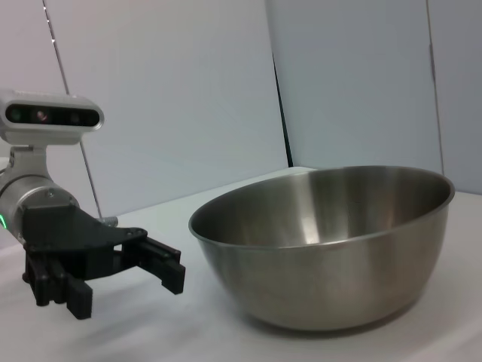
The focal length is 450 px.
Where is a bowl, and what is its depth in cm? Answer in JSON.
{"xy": [324, 250], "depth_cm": 29.8}
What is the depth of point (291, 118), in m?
0.962
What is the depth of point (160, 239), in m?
0.665
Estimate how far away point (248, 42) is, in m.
0.913
